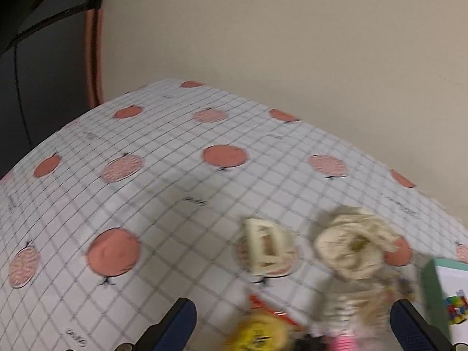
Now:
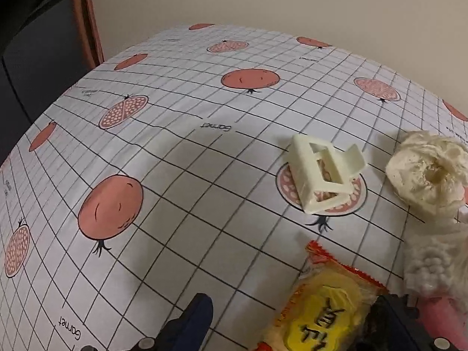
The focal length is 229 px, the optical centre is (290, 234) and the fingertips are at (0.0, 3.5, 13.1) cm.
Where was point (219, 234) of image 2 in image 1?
[193, 285]
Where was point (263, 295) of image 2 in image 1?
[220, 326]
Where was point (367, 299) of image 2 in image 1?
[289, 334]
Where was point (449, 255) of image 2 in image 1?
[355, 307]
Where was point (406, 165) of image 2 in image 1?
[334, 238]
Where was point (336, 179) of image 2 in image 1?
[274, 252]
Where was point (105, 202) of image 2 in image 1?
[109, 248]
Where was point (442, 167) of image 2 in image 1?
[365, 238]
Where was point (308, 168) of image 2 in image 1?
[254, 246]
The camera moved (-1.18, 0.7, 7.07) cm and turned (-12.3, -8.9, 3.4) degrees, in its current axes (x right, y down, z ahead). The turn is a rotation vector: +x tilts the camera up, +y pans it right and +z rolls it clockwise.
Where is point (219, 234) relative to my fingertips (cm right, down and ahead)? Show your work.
Match in image 1: (193, 285)
Lens distortion: too large to triangulate
Depth by eye ≈ 13.3 cm
Right of the camera ≈ -4.3 cm
Down from the camera ≈ 0.0 cm
Offset = (right, down, depth) − fingertips = (-4.3, 0.0, 13.3) − (0.0, 3.5, 13.1) = (-4.3, -3.5, 0.2) cm
Would closing now pinch that exact spot? no
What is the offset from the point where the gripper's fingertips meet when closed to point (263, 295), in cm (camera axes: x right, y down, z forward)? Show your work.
Match in image 1: (220, 326)
Lens distortion: too large to triangulate
Depth by eye ≈ 12.4 cm
Right of the camera ≈ -1.5 cm
Down from the camera ≈ 3.5 cm
Offset = (right, down, depth) − fingertips = (-1.5, 3.5, 12.4) − (0.0, 3.5, 13.1) = (-1.5, 0.0, -0.7) cm
Would closing now pinch that exact spot? yes
